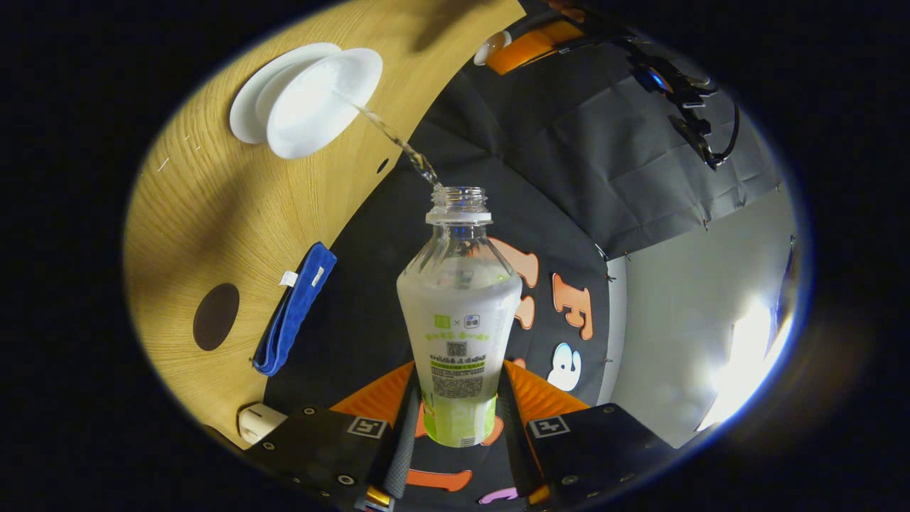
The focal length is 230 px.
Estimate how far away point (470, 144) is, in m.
0.710
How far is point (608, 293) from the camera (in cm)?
107.3
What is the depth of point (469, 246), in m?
0.095
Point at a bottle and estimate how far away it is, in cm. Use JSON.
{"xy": [459, 281], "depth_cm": 8.5}
